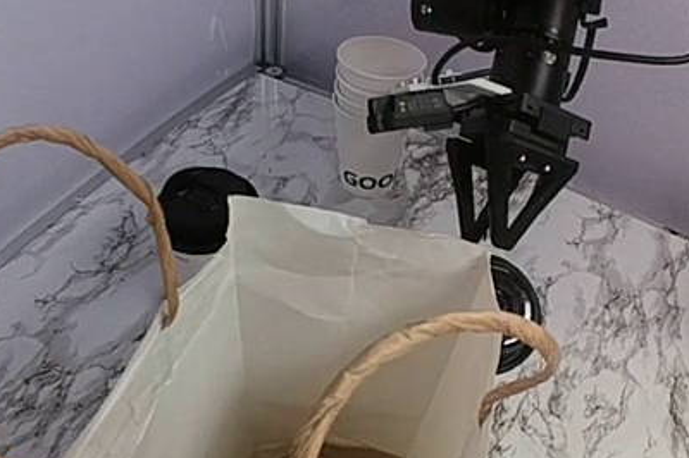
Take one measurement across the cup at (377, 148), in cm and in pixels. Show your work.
True span: about 7.1 cm
Endpoints: (336, 148), (403, 148)
Apparent span = 403 - 336 = 67 px
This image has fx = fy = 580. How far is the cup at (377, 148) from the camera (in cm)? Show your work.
Depth = focal length * true span / apparent span = 580 * 7.1 / 67 = 61.5 cm
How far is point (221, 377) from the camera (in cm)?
27.4
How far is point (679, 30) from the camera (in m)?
0.581
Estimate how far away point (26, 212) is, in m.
0.575
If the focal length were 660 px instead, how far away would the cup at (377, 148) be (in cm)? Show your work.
Depth = focal length * true span / apparent span = 660 * 7.1 / 67 = 69.9 cm
